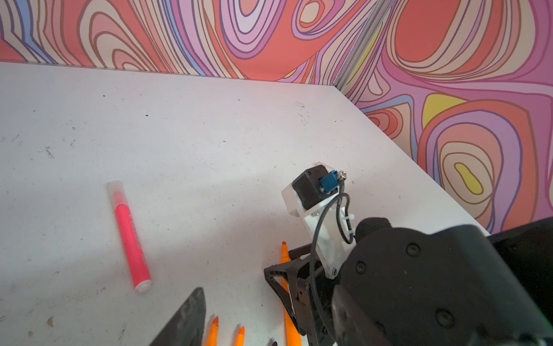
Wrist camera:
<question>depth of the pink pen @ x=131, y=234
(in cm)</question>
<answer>23.9 cm</answer>
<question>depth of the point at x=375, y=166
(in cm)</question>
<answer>56.0 cm</answer>
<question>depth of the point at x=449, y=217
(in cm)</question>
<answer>52.7 cm</answer>
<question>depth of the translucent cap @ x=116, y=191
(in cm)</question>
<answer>26.8 cm</answer>
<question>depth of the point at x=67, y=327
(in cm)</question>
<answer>17.9 cm</answer>
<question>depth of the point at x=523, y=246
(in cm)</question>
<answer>9.4 cm</answer>
